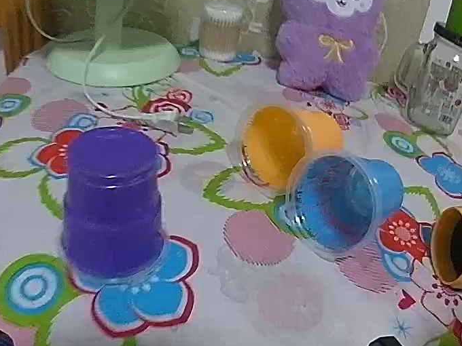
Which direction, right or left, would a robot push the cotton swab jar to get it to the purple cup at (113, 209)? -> left
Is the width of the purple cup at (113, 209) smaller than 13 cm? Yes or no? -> yes
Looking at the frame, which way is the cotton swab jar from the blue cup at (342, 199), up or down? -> up
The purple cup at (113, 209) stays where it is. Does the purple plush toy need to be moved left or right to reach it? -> left
